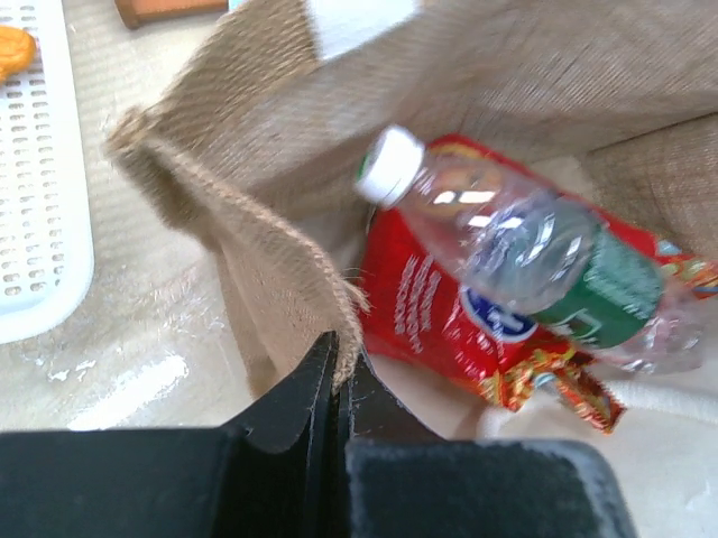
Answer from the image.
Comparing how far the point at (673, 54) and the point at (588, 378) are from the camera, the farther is the point at (588, 378).
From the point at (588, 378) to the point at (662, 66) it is 0.17 m.
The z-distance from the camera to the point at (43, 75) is 0.34 m.
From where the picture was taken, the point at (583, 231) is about 0.21 m away.
